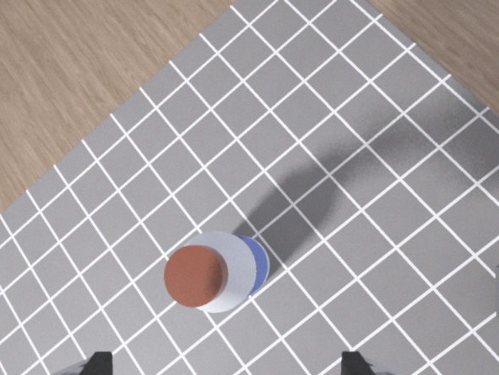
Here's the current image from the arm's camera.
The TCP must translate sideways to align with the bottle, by 0.7 cm to the left.
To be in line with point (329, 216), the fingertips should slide 8.3 cm to the right.
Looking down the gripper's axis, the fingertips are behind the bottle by 4.5 cm.
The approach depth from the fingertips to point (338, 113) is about 17.9 cm.
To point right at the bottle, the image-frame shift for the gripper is up.
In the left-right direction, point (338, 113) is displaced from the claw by 9.3 cm to the right.
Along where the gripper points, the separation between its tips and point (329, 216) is 16.2 cm.
